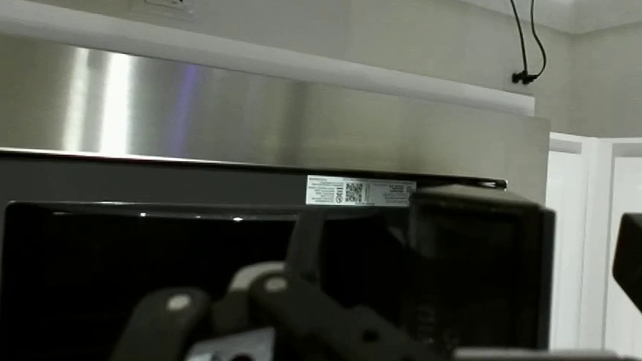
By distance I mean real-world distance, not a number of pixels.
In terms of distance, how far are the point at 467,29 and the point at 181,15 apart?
72.2 cm

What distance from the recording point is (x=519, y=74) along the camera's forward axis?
1451 mm

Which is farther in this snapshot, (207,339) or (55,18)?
(55,18)

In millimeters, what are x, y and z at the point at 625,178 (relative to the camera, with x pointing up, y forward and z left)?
(4, 1082, -634)

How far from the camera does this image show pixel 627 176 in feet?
3.54

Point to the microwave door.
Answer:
[481,259]

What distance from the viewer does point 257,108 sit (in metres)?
0.45

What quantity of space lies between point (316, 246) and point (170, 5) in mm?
958

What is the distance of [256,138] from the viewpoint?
0.46 metres

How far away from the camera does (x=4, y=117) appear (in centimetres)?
37.2

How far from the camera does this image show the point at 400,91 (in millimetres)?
530

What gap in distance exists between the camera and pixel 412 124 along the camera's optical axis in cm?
53.2

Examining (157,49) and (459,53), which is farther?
(459,53)

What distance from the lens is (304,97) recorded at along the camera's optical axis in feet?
1.55

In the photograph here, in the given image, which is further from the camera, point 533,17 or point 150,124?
point 533,17

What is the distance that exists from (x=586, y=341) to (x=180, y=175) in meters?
1.06

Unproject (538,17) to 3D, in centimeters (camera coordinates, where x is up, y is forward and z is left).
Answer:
(46.5, 148.9, -61.9)

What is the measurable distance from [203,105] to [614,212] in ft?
3.24
